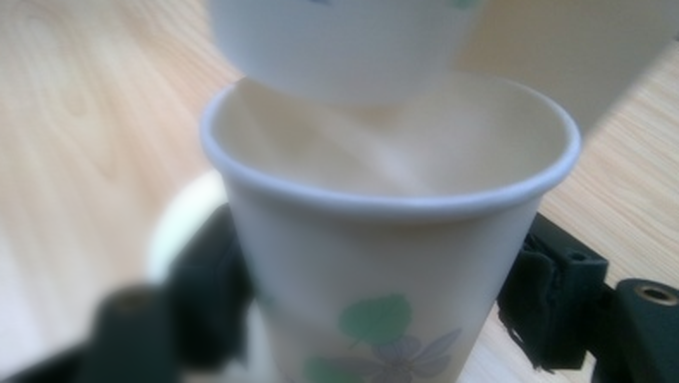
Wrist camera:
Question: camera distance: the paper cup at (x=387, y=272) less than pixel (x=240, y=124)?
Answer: yep

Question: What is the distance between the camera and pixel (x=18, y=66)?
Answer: 20.4 centimeters

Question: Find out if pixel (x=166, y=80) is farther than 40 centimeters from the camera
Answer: nope

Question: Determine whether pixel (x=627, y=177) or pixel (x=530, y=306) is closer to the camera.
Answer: pixel (x=530, y=306)

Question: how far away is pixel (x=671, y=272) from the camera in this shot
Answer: 18.2 centimeters

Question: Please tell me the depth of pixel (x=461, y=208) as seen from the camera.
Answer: 4.6 centimeters

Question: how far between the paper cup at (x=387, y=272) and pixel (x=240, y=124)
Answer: 4.5 centimeters

